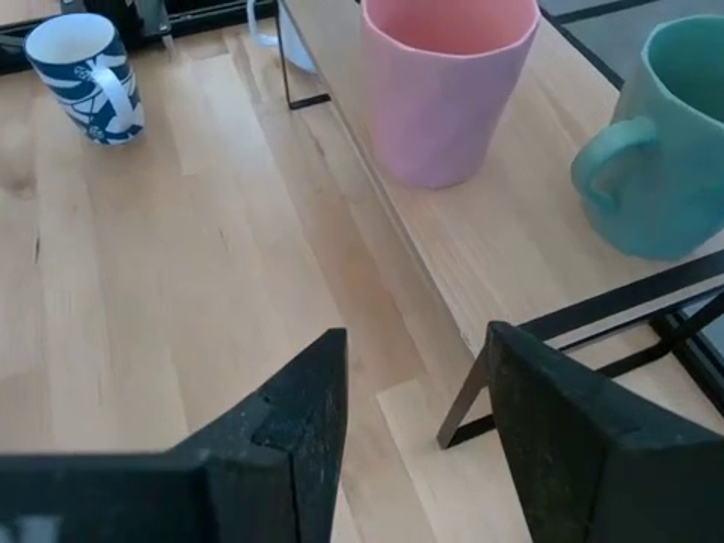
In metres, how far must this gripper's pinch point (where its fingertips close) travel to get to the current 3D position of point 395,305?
0.316

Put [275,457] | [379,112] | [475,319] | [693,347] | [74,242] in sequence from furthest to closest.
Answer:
[74,242] > [693,347] > [379,112] > [475,319] > [275,457]

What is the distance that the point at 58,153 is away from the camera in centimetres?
52.4

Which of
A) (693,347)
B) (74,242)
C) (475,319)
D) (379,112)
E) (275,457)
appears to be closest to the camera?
(275,457)

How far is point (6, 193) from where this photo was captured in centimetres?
49.2

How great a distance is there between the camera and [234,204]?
486mm

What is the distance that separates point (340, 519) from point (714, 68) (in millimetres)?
341

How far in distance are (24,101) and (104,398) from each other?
39.9 cm

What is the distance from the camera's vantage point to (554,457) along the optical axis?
0.075 metres

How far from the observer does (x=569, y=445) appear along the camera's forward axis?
0.070m

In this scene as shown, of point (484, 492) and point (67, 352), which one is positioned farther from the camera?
point (67, 352)

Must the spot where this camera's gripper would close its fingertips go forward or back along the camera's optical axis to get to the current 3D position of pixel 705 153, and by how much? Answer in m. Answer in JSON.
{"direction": "forward", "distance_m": 0.090}

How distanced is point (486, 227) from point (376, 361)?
0.162m

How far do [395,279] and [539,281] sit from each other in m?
0.187

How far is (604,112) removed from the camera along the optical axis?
335mm

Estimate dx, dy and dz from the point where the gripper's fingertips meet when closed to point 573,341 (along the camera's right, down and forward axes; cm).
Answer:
(8.6, 1.4, 11.6)

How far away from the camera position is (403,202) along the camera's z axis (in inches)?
11.63

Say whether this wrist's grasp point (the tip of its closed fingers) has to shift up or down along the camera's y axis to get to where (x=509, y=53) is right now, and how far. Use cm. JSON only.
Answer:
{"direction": "up", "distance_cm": 11.7}

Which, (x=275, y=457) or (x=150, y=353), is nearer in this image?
(x=275, y=457)

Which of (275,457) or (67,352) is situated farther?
(67,352)

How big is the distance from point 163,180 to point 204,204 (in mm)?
57

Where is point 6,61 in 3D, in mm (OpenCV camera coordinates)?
(-425, -252, 587)

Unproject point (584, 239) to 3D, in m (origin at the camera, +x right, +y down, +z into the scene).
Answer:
(0.126, -0.018, 0.278)

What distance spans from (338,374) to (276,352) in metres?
0.324

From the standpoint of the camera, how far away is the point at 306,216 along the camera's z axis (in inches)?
18.80

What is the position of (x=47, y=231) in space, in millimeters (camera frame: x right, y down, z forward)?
(-298, -38, 467)

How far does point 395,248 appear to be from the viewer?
1.501ft
